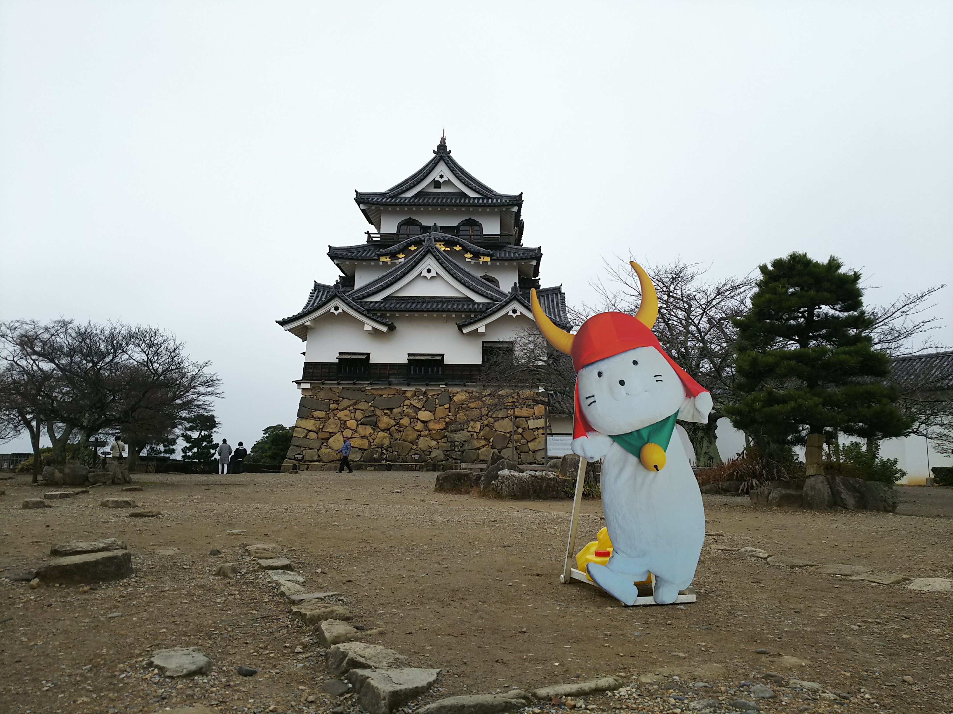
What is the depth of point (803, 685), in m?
2.239
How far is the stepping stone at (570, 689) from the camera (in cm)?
235.5
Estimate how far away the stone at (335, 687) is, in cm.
224.5
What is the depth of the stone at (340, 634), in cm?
280.2
